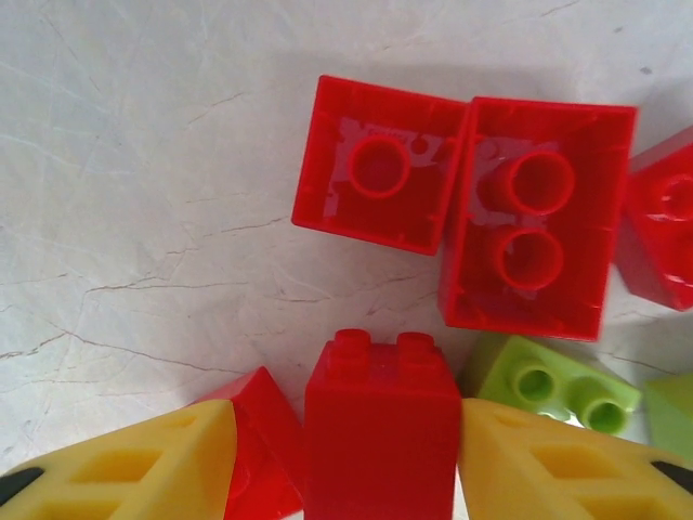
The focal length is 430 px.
the upright red brick at pixel (379,423) camera depth:
0.086 meters
the point at (42,202) distance from viewpoint:
0.123 meters
the table at pixel (130,163)–the upright red brick at pixel (379,423) distance:
0.096 meters
the point at (496,105) depth:
0.084 meters
